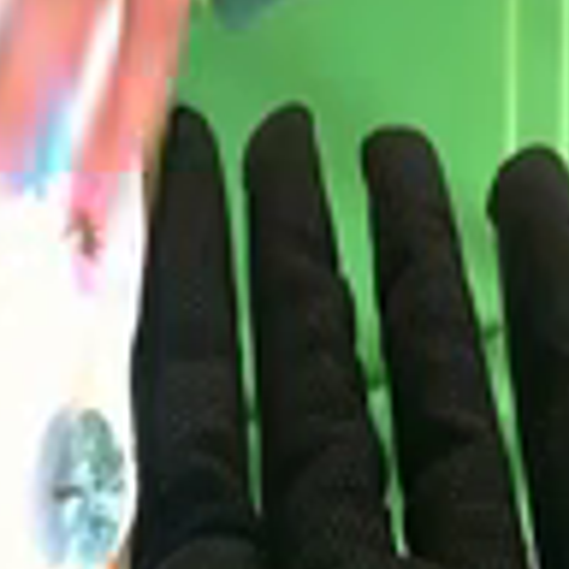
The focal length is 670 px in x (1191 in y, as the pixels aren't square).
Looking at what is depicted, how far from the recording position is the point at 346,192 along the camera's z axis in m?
1.431

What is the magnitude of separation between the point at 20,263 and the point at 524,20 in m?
1.202

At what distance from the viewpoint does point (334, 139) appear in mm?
1426

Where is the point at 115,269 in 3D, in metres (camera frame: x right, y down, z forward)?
(-0.091, -0.005, 0.394)

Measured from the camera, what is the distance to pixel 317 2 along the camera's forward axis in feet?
4.602

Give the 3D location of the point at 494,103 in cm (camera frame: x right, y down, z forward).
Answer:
(44.3, -21.5, 135.8)

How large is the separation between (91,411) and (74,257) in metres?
0.048

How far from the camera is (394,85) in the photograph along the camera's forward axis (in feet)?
4.567

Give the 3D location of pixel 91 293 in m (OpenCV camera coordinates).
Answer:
(-0.103, 0.002, 0.394)

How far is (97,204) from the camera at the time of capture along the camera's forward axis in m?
0.388

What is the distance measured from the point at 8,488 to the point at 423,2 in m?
1.177

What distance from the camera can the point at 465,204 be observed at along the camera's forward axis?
4.577ft

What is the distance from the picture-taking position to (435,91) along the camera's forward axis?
1.377 metres

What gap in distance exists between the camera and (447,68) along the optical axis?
136.5 centimetres

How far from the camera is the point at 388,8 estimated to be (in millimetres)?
1374

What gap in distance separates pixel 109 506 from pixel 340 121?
111.5 cm
